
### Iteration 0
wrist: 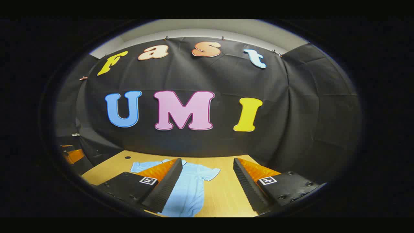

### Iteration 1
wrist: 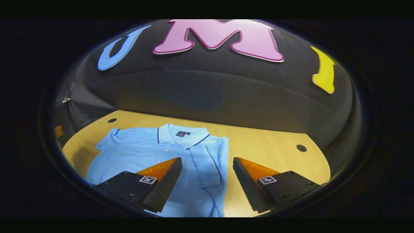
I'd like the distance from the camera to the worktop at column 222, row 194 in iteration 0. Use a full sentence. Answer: The camera's distance to the worktop at column 222, row 194 in iteration 0 comes out to 35.2 cm.
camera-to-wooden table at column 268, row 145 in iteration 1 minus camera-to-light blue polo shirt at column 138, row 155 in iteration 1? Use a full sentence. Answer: The wooden table at column 268, row 145 in iteration 1 is farther from the camera than the light blue polo shirt at column 138, row 155 in iteration 1 by 8.8 cm.
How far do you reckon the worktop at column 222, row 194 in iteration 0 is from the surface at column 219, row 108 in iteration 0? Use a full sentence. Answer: The distance separating the worktop at column 222, row 194 in iteration 0 and the surface at column 219, row 108 in iteration 0 is roughly 55.8 cm.
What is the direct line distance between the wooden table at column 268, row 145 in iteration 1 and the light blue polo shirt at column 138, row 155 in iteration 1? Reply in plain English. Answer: Straight-line distance, the wooden table at column 268, row 145 in iteration 1 to the light blue polo shirt at column 138, row 155 in iteration 1: 43.2 cm.
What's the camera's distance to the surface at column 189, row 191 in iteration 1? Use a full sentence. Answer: The surface at column 189, row 191 in iteration 1 sits 15.5 cm from the camera.
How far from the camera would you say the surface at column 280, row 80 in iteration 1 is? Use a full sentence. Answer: The z-distance from the camera to the surface at column 280, row 80 in iteration 1 is 19.8 cm.
